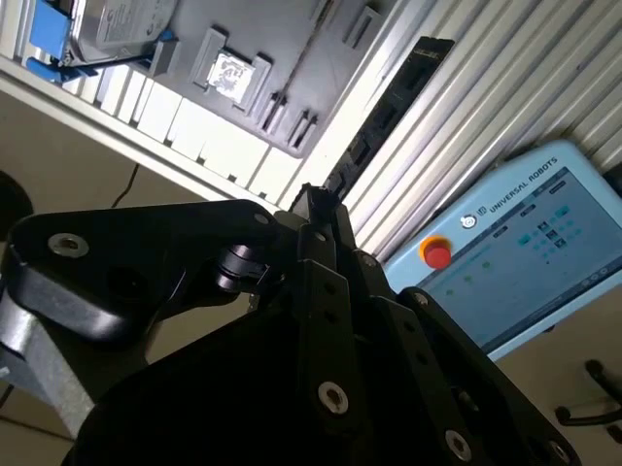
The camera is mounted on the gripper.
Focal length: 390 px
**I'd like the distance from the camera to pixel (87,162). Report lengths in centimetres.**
about 130.7 centimetres

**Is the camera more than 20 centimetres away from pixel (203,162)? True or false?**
true

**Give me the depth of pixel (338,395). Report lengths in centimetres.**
about 6.5 centimetres

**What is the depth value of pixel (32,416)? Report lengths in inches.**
about 80.0 inches

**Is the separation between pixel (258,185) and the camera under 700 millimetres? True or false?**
true

